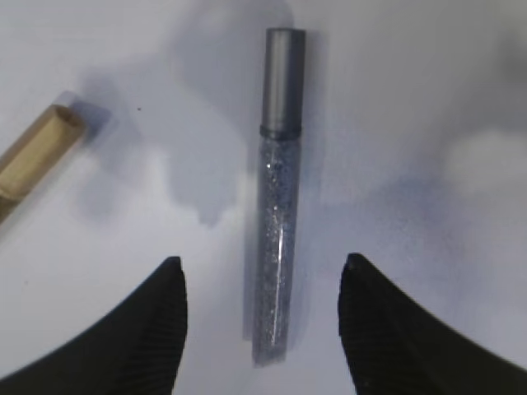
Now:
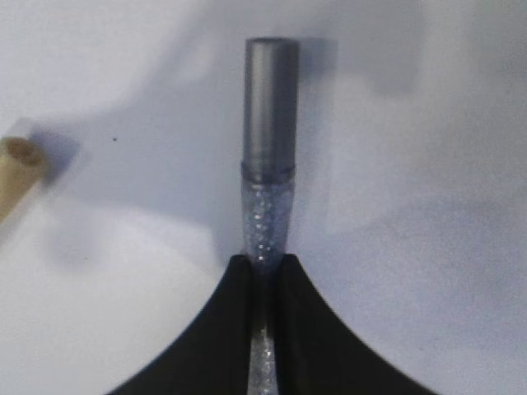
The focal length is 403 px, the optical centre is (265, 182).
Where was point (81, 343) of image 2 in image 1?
[103, 286]
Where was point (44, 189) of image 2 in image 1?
[81, 149]
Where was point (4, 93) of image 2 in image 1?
[55, 68]
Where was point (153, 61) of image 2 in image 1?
[175, 44]
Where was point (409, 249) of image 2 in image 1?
[377, 203]
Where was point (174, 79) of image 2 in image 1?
[191, 58]
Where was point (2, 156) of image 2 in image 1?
[52, 116]
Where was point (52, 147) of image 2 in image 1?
[90, 113]
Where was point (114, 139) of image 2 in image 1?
[139, 109]
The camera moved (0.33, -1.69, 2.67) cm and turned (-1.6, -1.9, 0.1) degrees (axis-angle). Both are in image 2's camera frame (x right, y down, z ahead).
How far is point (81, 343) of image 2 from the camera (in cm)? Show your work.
In image 1: (103, 286)
Lens distortion: small
Without the rotation = (103, 286) rotated by (1.6, 1.9, -0.1) degrees = (120, 273)
Disparity in y = 273 - 343 = -70 px
Pixels from centre = 273 - 182 = 91 px
Depth = (focal length * move down - pixels from centre * move ahead) / disparity = (403 * (-1.69) - 91 * 2.67) / (-70) = (-681.07 - 242.97) / (-70) = -924.04 / (-70) = 13.2 cm
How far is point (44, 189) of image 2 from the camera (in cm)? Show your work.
In image 1: (81, 149)
Lens distortion: small
Without the rotation = (81, 149) rotated by (1.6, 1.9, -0.1) degrees = (96, 139)
Disparity in x = 96 - 44 = 52 px
Pixels from centre = 96 - 265 = -169 px
Depth = (focal length * move right - pixels from centre * move ahead) / disparity = (403 * 0.33 - (-169) * 2.67) / 52 = (132.99 - (-451.23)) / 52 = 584.22 / 52 = 11.2 cm
